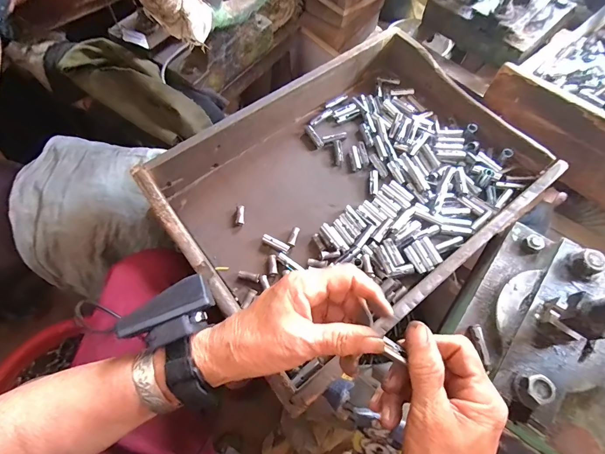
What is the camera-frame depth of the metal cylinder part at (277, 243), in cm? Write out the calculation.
Opposite edges: (261, 237), (288, 251)
Physical size across the line of sight ≈ 3.8 cm
Apparent size = √((288 − 261)² + (251 − 237)²) = 30 px
Focal length ≈ 330 px
Depth = focal length × physical size ÷ apparent size = 330 × 3.8 ÷ 30 = 41.8 cm
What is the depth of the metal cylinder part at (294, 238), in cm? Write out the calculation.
Opposite edges: (296, 226), (290, 246)
Physical size across the line of sight ≈ 2.7 cm
Apparent size = √((296 − 290)² + (246 − 226)²) = 21 px
Depth = focal length × physical size ÷ apparent size = 330 × 2.7 ÷ 21 = 42.4 cm
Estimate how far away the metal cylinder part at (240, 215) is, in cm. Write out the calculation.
Opposite edges: (239, 205), (239, 226)
Physical size across the line of sight ≈ 2.8 cm
Apparent size = 226 − 205 = 21 px
Depth = focal length × physical size ÷ apparent size = 330 × 2.8 ÷ 21 = 44.0 cm
